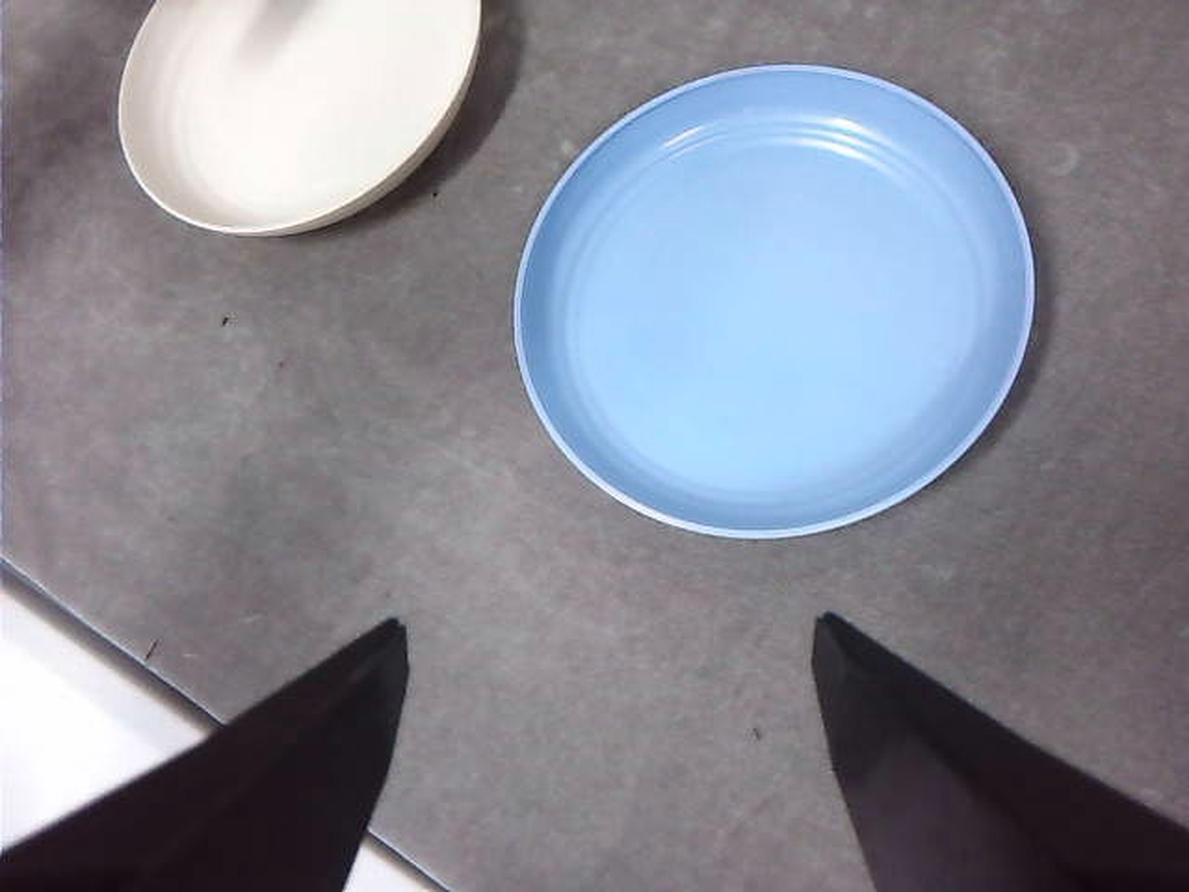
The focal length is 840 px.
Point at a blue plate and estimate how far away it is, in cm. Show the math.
Location: (777, 298)
Edges: (515, 301), (1033, 301)
Apparent size = 1033 - 515 = 518 px
True size ~ 20.0 cm
Distance from the camera = focal length * true size / apparent size = 840 * 20.0 / 518 = 32.4 cm
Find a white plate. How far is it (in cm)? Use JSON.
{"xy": [298, 104], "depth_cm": 43.4}
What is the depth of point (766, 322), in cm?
34.7
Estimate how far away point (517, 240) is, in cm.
38.9
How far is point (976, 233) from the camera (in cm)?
32.9
